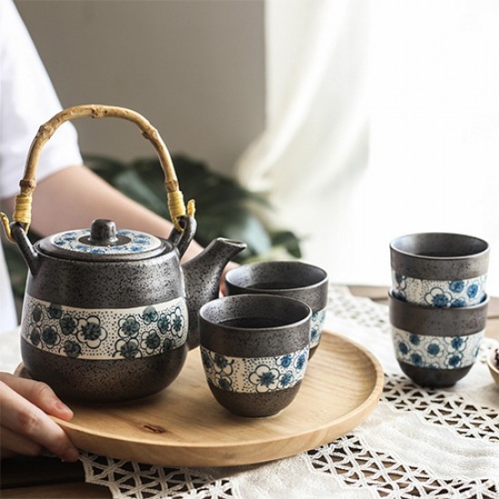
Along whichever side is longest, how long is the stacked tea cup at 438,305?
[A] 11.9cm
[B] 120.9cm
[C] 25.8cm
[D] 55.9cm
A
need width of the stacked tea cup at 438,305
[A] 3.5cm
[B] 2.4cm
[C] 5.2cm
[D] 7.6cm
D
How long is the teapot lid at 102,243 from one end to the other?
[A] 9.0cm
[B] 17.2cm
[C] 32.9cm
A
